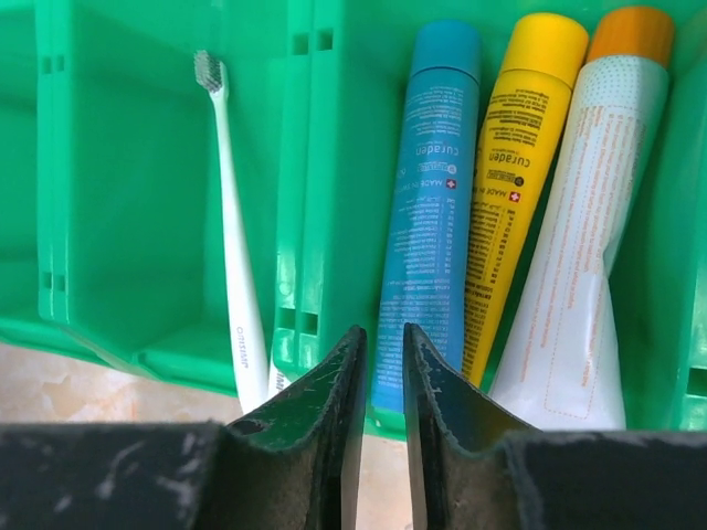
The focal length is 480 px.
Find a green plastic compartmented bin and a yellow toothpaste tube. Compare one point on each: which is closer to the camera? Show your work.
Green plastic compartmented bin: pixel (76, 269), depth ≈ 20.0 cm
Yellow toothpaste tube: pixel (529, 102), depth ≈ 16.8 cm
Comparison: 16.8 < 20.0
Answer: yellow toothpaste tube
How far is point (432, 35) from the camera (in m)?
0.178
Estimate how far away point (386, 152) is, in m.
0.181
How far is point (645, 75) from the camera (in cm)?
15.5
